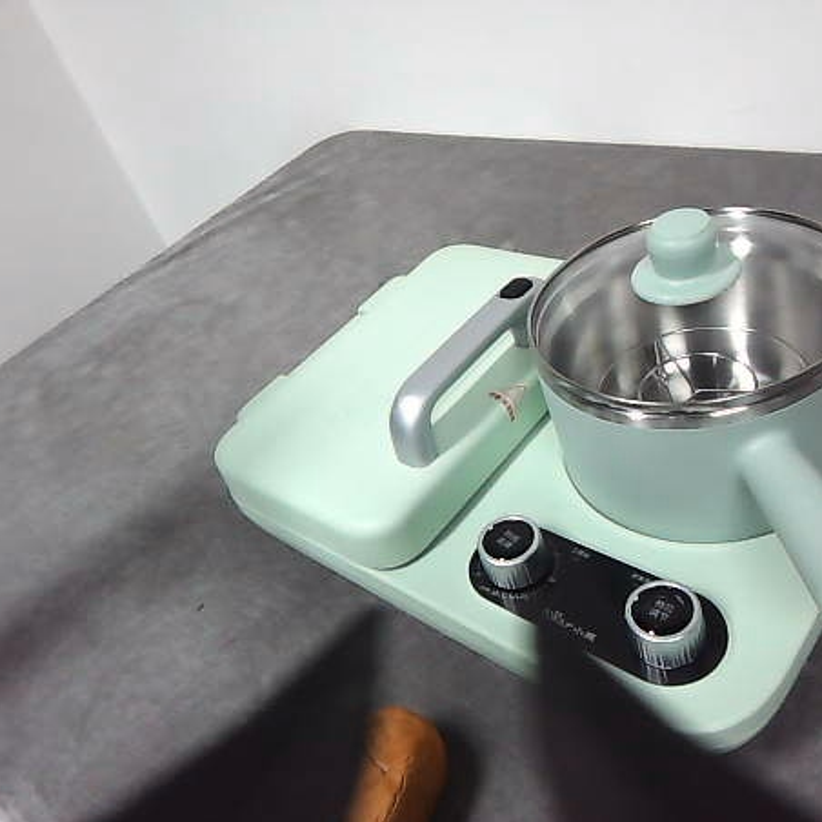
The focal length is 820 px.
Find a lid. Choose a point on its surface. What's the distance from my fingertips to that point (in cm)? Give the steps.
Where the fingertips would meet: pixel (457, 630), depth ≈ 12.3 cm
Lid: pixel (697, 319), depth ≈ 41.1 cm
Ahead = object depth − fingertip depth = 41.1 − 12.3 = 28.8 cm
Right of the fingertips ≈ 12.2 cm
Down from the fingertips ≈ -8.7 cm
Straight-line distance = √(ahead² + right² + down²) = √(28.8² + 12.2² + (-8.7)²) = 32.5 cm
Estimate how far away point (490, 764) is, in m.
0.41
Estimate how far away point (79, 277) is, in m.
1.51
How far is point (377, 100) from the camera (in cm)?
105.1
